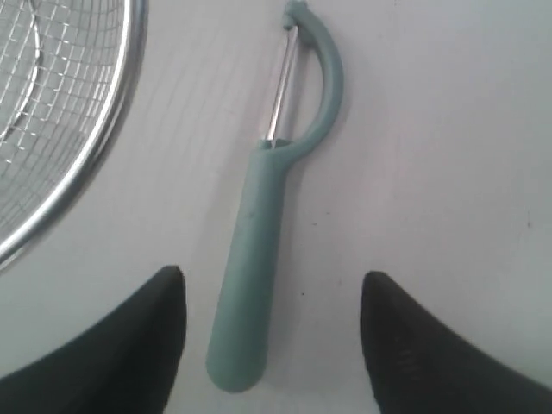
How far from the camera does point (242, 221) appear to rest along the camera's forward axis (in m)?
0.177

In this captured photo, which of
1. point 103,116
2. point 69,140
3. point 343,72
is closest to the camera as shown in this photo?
point 103,116

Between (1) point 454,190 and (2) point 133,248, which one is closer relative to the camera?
(2) point 133,248

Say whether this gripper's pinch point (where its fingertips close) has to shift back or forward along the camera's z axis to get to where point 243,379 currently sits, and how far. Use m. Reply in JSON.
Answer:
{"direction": "forward", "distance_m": 0.054}

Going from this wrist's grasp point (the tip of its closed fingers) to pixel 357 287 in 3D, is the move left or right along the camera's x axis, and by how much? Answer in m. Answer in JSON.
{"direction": "right", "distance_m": 0.019}

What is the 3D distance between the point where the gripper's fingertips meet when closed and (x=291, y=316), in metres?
0.072

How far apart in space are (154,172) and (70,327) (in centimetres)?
7.1

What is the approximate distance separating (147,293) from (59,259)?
0.307 ft

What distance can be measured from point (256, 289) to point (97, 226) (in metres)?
0.071

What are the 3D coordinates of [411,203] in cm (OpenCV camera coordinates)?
(6.3, 0.7, 19.7)

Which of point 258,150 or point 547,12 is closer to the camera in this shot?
point 258,150

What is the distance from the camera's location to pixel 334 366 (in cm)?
19.1

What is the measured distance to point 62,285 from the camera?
17.4cm

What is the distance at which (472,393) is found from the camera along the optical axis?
0.206 feet

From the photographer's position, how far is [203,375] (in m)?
0.182

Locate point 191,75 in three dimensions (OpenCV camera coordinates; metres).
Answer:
(-0.036, -0.048, 0.183)

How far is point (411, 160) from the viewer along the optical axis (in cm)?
19.7

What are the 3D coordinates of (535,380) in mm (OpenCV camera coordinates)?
(125, 92, 205)

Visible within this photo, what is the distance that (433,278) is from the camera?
198 mm

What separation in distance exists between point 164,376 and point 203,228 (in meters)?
0.108

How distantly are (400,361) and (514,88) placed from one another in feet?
0.577

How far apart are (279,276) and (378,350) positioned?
9.7cm

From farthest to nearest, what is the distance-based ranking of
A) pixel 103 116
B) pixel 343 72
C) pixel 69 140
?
pixel 343 72
pixel 69 140
pixel 103 116

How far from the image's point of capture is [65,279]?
174 mm

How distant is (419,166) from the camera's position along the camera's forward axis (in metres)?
0.198

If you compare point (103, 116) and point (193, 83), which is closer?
point (103, 116)

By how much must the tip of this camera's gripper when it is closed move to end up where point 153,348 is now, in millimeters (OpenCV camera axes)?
(-25, -2, -37)
